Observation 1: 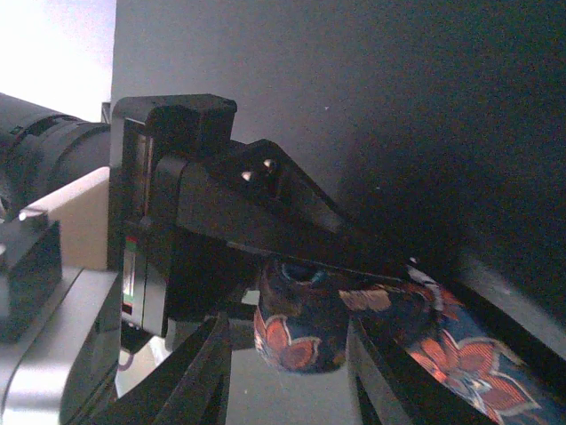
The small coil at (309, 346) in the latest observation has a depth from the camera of 0.105 m.
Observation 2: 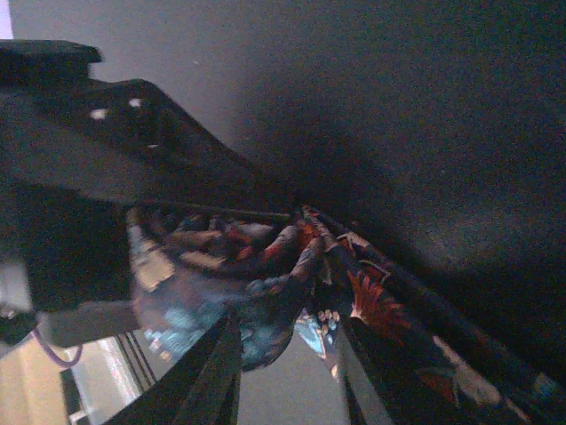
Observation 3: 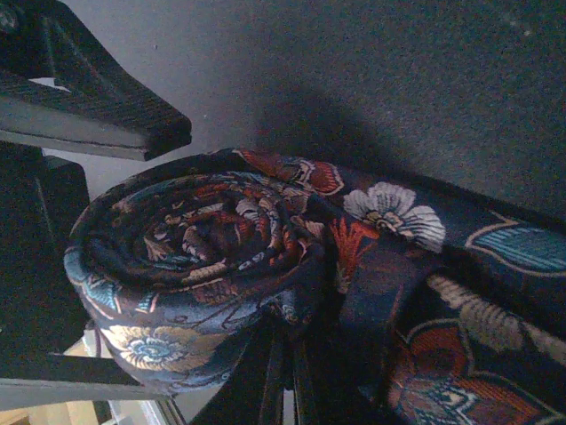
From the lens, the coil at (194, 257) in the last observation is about 0.080 m away.
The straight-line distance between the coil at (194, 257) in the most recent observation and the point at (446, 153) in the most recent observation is 0.057 m.
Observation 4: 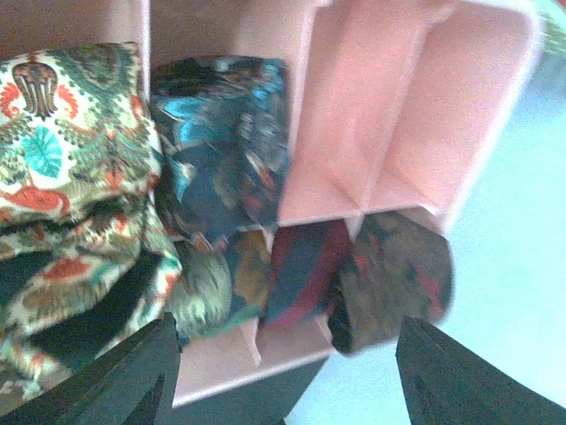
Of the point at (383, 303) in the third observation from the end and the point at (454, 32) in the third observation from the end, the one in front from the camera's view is the point at (454, 32) in the third observation from the end.
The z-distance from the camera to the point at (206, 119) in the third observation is 0.132 m.
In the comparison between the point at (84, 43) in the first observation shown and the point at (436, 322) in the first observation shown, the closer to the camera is the point at (436, 322) in the first observation shown.
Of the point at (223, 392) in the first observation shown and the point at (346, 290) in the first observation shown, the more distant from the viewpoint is the point at (346, 290) in the first observation shown.
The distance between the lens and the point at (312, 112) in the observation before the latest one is 0.090 m.
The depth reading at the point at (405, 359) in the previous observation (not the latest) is 0.070 m.
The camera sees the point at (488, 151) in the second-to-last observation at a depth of 0.061 m.
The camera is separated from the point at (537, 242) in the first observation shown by 0.097 m.
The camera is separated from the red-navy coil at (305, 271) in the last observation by 0.210 m.
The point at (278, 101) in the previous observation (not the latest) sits 0.099 m from the camera.
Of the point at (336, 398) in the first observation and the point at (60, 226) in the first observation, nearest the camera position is the point at (60, 226) in the first observation.
